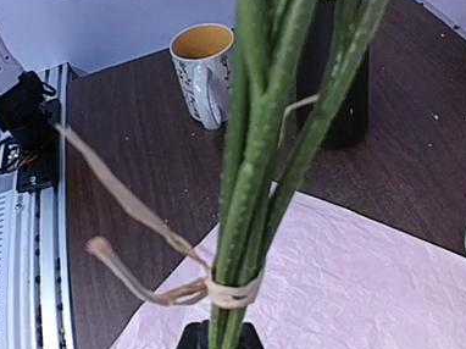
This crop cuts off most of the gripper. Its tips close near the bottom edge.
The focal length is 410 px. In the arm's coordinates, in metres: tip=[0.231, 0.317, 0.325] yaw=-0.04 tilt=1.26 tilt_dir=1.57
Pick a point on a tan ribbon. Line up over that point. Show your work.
Tan ribbon: pixel (227, 292)
Going straight down, the gripper lands at: (221, 339)
Gap right in the image ≈ 0.005 m
Gap up in the image ≈ 0.001 m
Image right, in the arm's axes = (cos(yaw), sin(yaw)) = (cos(-0.04), sin(-0.04)) = (0.999, -0.040)
Image up, in the arm's axes = (-sin(yaw), cos(yaw)) = (0.040, 0.999)
Move = gap right * image right + gap up * image up = 0.005 * (0.999, -0.040) + 0.001 * (0.040, 0.999) = (0.005, 0.001) m
New position = tip + move = (0.231, 0.317) + (0.005, 0.001) = (0.236, 0.318) m
Length of the move = sqrt(0.005^2 + 0.001^2) = 0.005 m
Lined up already (within 0.02 m)? 0.005 < 0.02, so yes
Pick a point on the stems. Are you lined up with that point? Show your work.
Stems: pixel (231, 331)
Going straight down, the gripper lands at: (221, 339)
Gap right in the image ≈ 0.004 m
Gap up in the image ≈ -0.003 m
Image right, in the arm's axes = (cos(yaw), sin(yaw)) = (cos(-0.04), sin(-0.04)) = (0.999, -0.040)
Image up, in the arm's axes = (-sin(yaw), cos(yaw)) = (0.040, 0.999)
Move = gap right * image right + gap up * image up = 0.004 * (0.999, -0.040) + (-0.003) * (0.040, 0.999) = (0.004, -0.003) m
New position = tip + move = (0.231, 0.317) + (0.004, -0.003) = (0.235, 0.314) m
Length of the move = sqrt(0.004^2 + (-0.003)^2) = 0.005 m
Lined up (within 0.02 m)? 0.005 < 0.02, so yes
